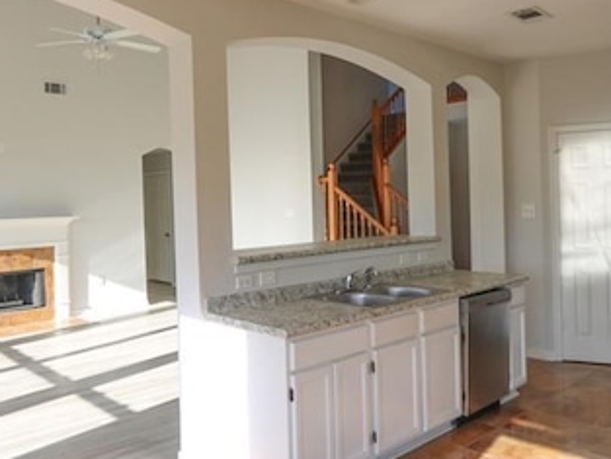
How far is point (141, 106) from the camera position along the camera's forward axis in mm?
8484

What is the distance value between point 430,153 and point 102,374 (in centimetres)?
334

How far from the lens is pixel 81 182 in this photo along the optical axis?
26.1ft

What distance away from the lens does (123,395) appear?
470 centimetres

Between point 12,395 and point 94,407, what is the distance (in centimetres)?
79

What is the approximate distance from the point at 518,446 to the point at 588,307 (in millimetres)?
2232

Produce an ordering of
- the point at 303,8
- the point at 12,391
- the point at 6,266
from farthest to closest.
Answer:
the point at 6,266 → the point at 12,391 → the point at 303,8

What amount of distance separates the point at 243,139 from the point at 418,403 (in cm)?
581

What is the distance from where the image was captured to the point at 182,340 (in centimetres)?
333

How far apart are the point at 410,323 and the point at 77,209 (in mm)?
5780

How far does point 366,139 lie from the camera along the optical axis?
8865 millimetres

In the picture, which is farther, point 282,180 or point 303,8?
point 282,180

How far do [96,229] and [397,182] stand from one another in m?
4.18

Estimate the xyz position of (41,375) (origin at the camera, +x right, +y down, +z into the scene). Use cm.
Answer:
(-230, 127, 526)

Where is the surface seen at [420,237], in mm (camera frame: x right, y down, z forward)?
(851, 48, 4716)

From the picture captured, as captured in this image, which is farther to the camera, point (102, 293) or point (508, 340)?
point (102, 293)

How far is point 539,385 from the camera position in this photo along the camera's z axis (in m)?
4.93

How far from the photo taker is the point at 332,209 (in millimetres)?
7360

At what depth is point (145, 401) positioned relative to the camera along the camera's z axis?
4.56 m

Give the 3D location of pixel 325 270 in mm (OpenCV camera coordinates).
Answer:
(112, 252, 3935)

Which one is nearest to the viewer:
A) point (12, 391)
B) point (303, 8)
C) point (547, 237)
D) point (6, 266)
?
point (303, 8)

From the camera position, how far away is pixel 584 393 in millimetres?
4722
